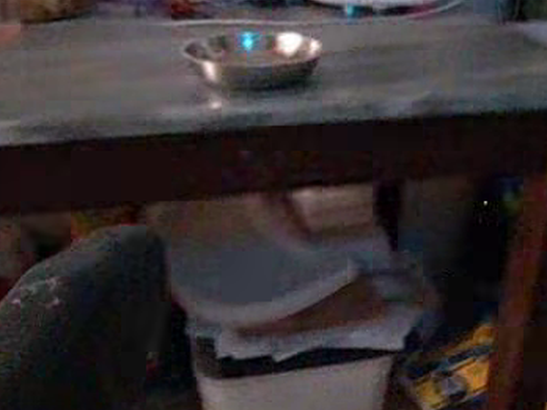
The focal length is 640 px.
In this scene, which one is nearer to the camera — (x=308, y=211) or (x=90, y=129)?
(x=90, y=129)

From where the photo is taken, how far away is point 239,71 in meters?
0.576

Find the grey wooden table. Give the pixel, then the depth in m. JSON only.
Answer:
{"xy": [134, 110], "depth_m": 0.557}

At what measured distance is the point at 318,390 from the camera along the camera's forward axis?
0.959 meters

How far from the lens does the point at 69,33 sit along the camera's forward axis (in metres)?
0.812

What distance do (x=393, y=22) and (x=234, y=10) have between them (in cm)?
23.1

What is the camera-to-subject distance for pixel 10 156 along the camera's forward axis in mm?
544

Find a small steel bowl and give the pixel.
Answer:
(252, 55)

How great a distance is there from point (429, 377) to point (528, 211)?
433 millimetres

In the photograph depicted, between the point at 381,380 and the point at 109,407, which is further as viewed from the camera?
the point at 381,380

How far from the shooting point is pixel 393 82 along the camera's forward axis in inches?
24.64

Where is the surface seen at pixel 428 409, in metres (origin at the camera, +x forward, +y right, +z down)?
(1.022, 0.254, 0.334)

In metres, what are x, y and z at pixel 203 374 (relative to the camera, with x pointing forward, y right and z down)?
(0.941, -0.100, 0.248)

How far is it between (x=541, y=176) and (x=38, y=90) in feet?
1.663

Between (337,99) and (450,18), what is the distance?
1.382 ft

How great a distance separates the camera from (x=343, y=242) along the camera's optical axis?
110.9 cm

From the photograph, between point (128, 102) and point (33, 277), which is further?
point (128, 102)

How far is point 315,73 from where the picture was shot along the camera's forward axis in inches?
25.73

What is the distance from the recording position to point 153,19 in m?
0.875
